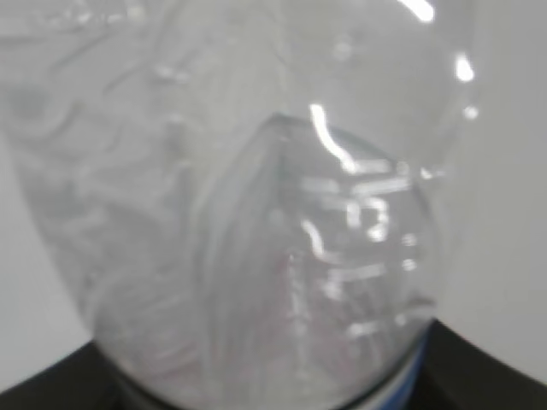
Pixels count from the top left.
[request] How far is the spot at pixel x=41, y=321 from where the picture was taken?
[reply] Maybe 21 centimeters.
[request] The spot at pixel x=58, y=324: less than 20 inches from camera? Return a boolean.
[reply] True
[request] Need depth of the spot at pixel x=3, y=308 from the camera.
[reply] That's 21 centimeters.
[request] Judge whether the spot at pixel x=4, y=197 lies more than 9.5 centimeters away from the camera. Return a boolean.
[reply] True
